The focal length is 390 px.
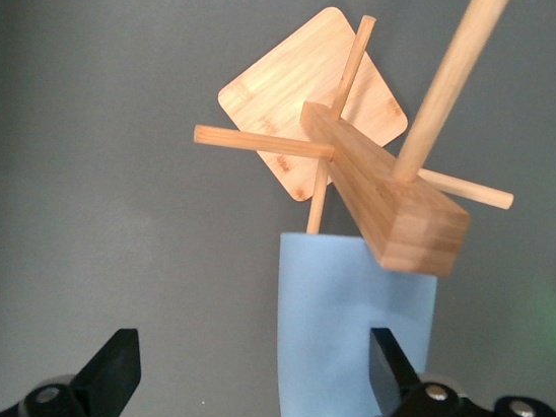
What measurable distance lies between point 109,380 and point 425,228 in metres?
0.115

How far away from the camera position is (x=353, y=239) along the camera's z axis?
0.531 ft

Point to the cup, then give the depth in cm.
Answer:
(350, 333), 16.3 cm

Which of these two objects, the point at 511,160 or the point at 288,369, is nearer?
the point at 288,369

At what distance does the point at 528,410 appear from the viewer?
9.6 centimetres

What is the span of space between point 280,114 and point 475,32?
1.080 ft

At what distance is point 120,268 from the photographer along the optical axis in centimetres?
51.2

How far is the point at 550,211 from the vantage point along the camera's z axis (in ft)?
1.655

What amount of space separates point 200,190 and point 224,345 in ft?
0.771

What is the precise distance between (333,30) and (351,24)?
2.3 cm

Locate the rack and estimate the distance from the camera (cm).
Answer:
(391, 187), 14.9 cm

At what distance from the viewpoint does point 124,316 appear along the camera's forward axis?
0.539m

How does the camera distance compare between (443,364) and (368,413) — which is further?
(443,364)

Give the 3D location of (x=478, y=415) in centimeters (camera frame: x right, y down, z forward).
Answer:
(5.3, 5.5, 10.4)

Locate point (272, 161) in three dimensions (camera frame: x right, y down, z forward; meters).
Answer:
(-0.007, -0.055, 0.462)

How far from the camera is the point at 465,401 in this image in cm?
11.4

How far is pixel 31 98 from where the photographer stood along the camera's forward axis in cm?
43.1

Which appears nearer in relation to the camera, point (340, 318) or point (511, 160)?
point (340, 318)

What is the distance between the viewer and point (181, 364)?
573 millimetres
